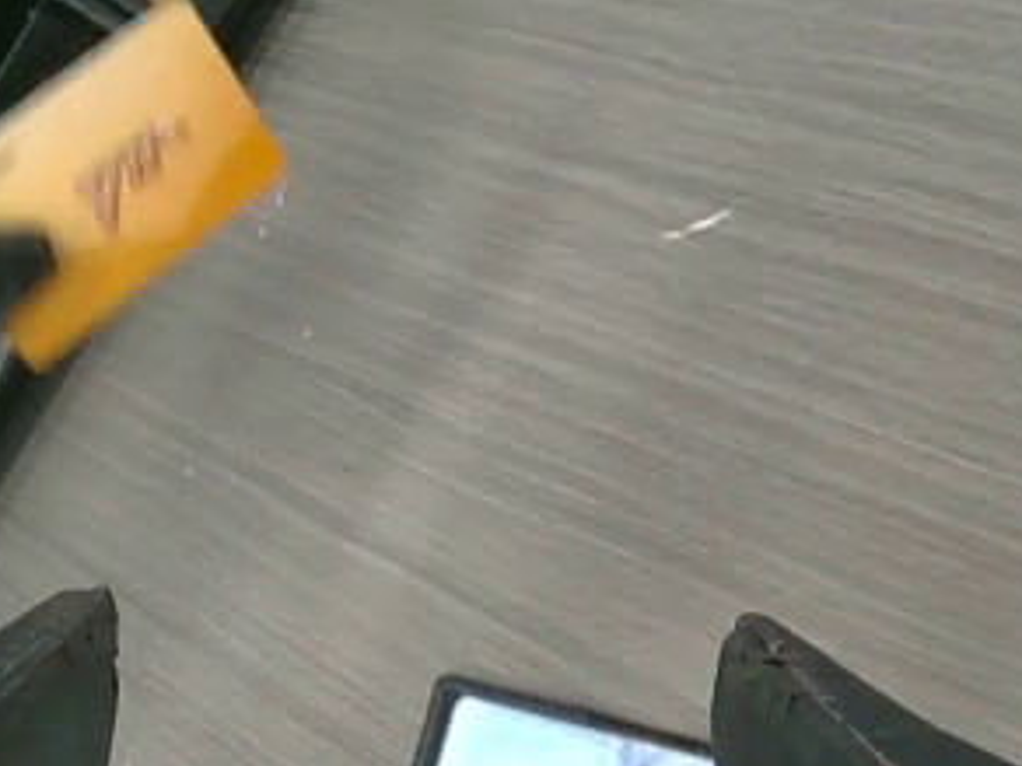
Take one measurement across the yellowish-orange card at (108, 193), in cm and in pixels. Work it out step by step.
Real size ~ 5.2 cm
Edge pixels: (37, 96), (165, 271)
Size in pixels = sqrt((165 - 37)**2 + (271 - 96)**2) = 217 px
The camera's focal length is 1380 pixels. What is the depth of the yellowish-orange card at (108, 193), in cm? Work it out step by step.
Depth = focal length * real size / size in pixels = 1380 * 5.2 / 217 = 33.1 cm
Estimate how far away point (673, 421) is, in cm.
43.4
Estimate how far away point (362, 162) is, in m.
0.54
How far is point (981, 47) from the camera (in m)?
0.41
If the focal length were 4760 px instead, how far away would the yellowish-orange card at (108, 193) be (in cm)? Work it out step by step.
Depth = focal length * real size / size in pixels = 4760 * 5.2 / 217 = 114.1 cm
